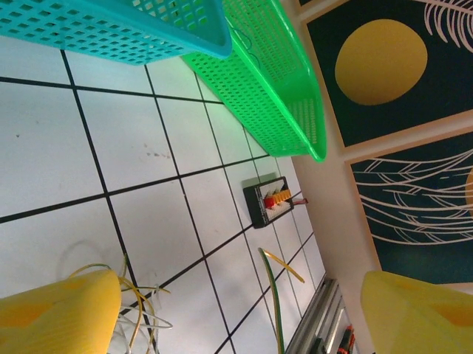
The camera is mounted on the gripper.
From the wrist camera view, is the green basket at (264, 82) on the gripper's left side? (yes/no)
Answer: No.
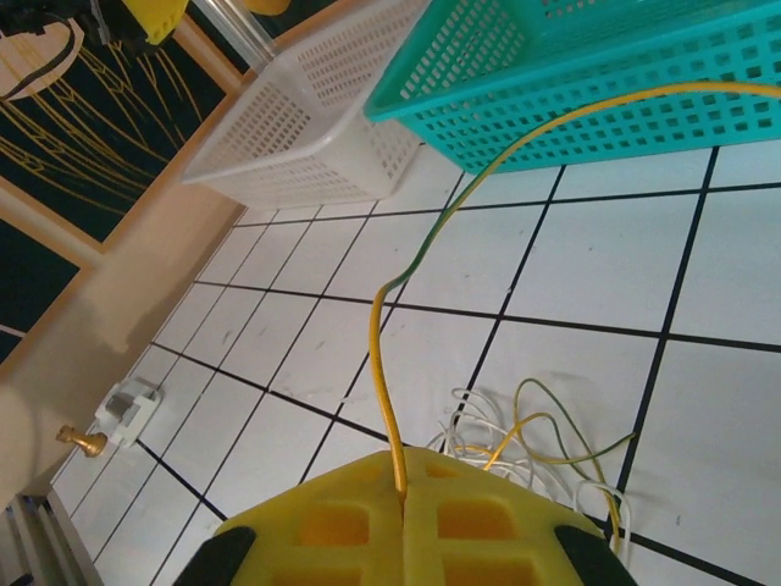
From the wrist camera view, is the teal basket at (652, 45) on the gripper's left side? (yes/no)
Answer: No.
